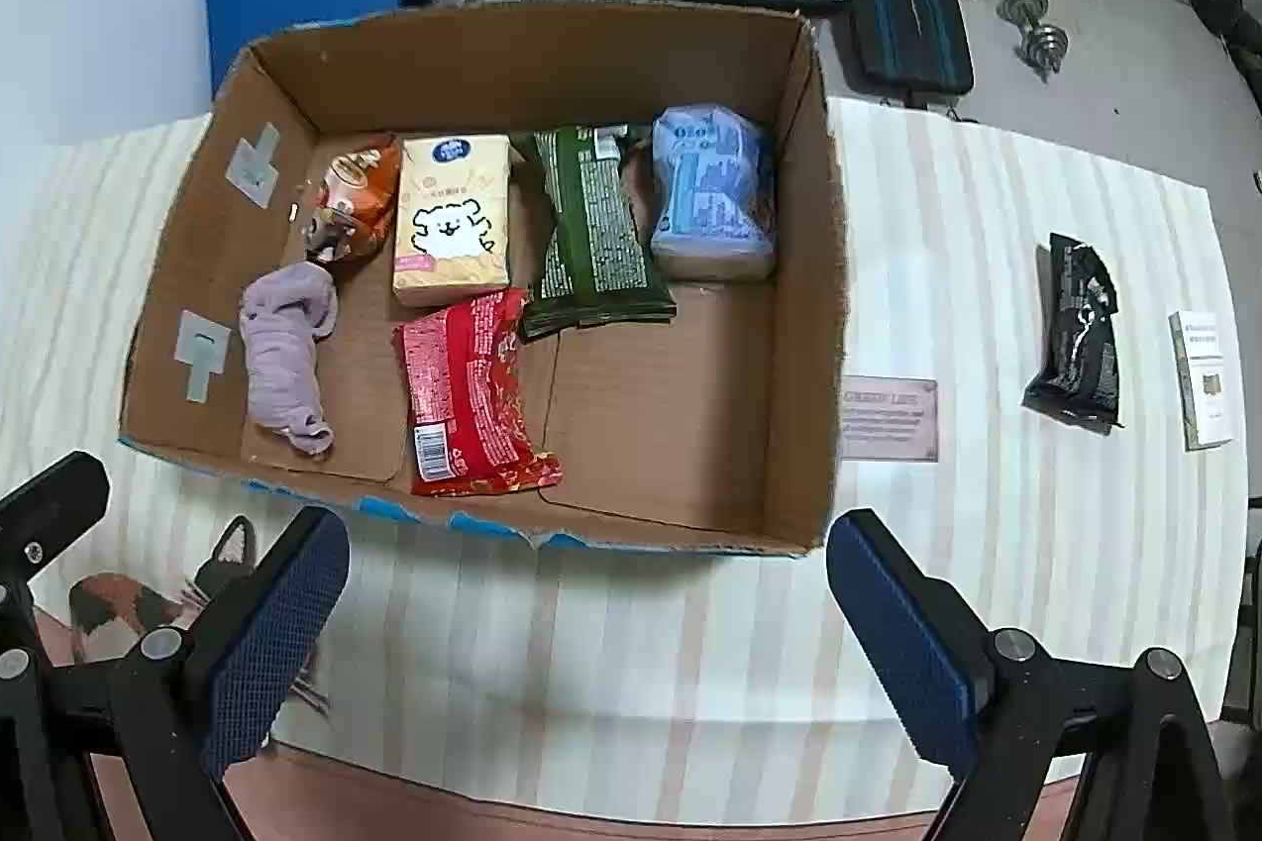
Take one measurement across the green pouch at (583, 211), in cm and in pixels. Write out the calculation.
Real size ≈ 10.5 cm
Edge pixels: (573, 127), (598, 324)
Size in pixels = sqrt((598 - 573)^2 + (324 - 127)^2) = 199 px
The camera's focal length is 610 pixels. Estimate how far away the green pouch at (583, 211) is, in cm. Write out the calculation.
Distance from the camera = focal length * real size / size in pixels = 610 * 10.5 / 199 = 32.2 cm
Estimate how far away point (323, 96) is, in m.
0.34
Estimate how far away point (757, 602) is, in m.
0.28
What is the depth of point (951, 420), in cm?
29.7
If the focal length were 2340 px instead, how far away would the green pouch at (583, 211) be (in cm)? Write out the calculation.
Distance from the camera = focal length * real size / size in pixels = 2340 * 10.5 / 199 = 123.5 cm
